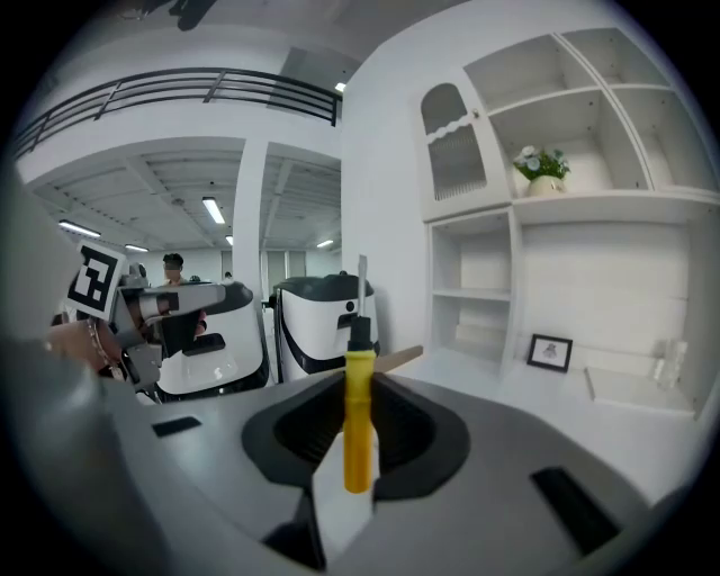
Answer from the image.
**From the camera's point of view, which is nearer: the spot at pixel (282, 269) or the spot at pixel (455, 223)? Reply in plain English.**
For the spot at pixel (282, 269) versus the spot at pixel (455, 223), closer to the camera is the spot at pixel (455, 223).

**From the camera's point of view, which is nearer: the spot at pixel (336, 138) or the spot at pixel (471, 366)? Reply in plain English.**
For the spot at pixel (336, 138) versus the spot at pixel (471, 366), closer to the camera is the spot at pixel (471, 366).

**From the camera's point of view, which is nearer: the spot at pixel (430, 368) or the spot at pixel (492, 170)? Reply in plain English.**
For the spot at pixel (430, 368) versus the spot at pixel (492, 170), closer to the camera is the spot at pixel (492, 170).

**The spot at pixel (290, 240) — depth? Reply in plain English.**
From the lens, the spot at pixel (290, 240) is about 458.0 cm away.

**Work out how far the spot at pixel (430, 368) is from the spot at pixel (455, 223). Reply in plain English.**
The straight-line distance between the spot at pixel (430, 368) and the spot at pixel (455, 223) is 49.5 cm.

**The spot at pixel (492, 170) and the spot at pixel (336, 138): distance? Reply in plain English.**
The distance of the spot at pixel (492, 170) from the spot at pixel (336, 138) is about 194.5 cm.

